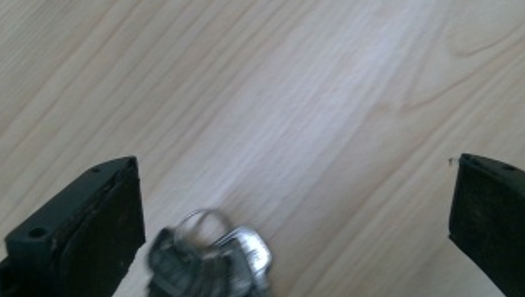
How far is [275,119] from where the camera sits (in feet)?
0.480

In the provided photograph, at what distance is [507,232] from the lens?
79 millimetres

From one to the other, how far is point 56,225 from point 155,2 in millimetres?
130

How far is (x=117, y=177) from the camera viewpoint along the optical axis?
0.275 ft

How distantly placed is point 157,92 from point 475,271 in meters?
0.139

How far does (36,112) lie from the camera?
16.5cm

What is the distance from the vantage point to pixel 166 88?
0.513 ft

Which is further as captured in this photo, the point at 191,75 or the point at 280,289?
the point at 191,75

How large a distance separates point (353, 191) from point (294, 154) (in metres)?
0.026

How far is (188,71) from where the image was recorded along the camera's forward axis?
156 mm

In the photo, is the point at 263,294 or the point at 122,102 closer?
the point at 263,294

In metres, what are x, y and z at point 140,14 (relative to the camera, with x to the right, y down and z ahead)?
(-0.055, -0.061, 0.165)

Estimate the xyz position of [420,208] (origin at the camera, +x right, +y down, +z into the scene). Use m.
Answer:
(0.057, 0.022, 0.132)

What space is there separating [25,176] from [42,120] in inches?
1.01

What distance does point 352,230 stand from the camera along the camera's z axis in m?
0.134

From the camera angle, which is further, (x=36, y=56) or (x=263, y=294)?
(x=36, y=56)

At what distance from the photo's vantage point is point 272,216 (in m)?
0.139

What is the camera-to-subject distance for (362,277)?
0.130 metres

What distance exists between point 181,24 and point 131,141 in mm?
56

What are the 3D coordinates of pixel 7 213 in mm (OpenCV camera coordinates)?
(-112, 28, 157)

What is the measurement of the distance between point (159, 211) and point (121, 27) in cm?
8.6
